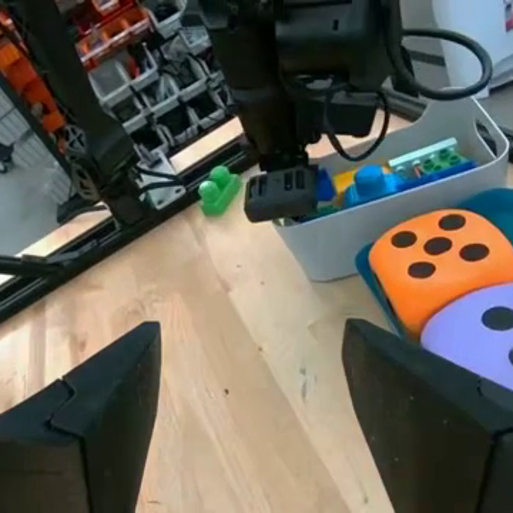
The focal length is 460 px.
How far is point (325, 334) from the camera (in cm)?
39.9
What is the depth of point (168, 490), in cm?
36.0
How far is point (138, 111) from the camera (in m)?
2.217
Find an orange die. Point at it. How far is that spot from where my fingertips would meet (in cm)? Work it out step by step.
Where the fingertips would meet: pixel (250, 337), depth ≈ 10.9 cm
Orange die: pixel (442, 255), depth ≈ 29.7 cm
Ahead = object depth − fingertip depth = 29.7 − 10.9 = 18.8 cm
Right of the fingertips ≈ 14.3 cm
Down from the fingertips ≈ -2.1 cm
Straight-line distance = √(ahead² + right² + down²) = √(18.8² + 14.3² + (-2.1)²) = 23.7 cm
